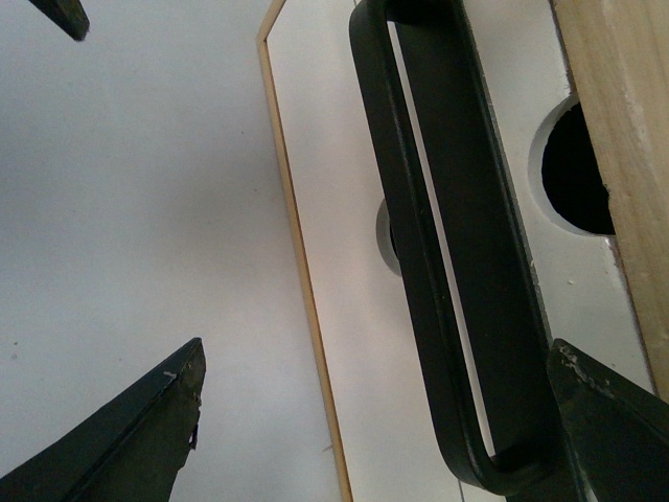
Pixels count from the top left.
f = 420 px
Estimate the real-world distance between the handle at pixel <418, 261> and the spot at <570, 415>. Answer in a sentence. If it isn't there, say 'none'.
I'd say 54 mm.

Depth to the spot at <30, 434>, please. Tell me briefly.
Depth: 199 mm.

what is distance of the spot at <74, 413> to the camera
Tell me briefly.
209 mm or so.

